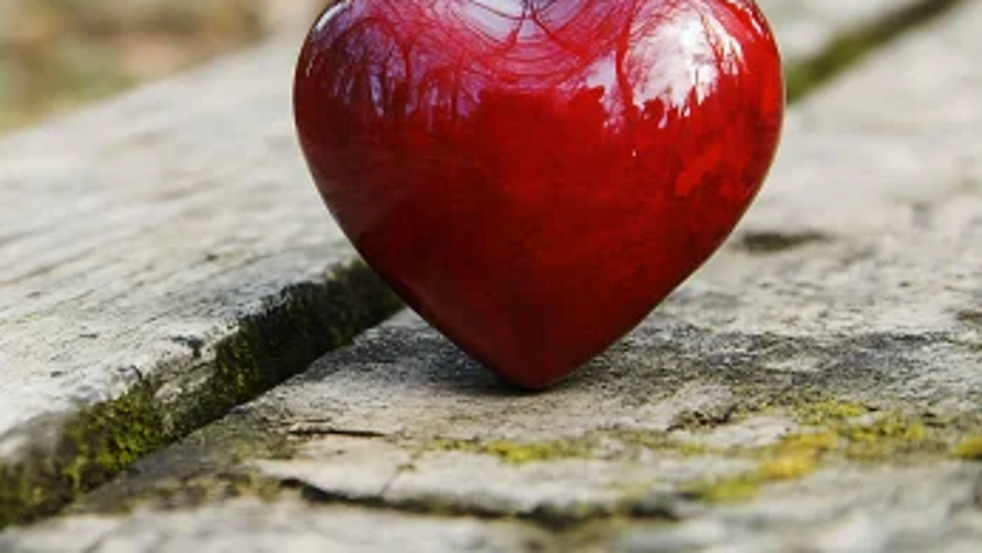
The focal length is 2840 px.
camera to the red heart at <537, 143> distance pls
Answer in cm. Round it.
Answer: 30 cm.
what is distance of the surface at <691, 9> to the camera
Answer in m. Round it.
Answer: 0.30 m.
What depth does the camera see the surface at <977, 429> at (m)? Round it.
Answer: 0.28 m.
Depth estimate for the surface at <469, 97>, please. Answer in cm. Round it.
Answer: 30 cm.
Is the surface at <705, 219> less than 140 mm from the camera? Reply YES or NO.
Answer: NO.
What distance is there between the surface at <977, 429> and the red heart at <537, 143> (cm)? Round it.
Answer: 5 cm.
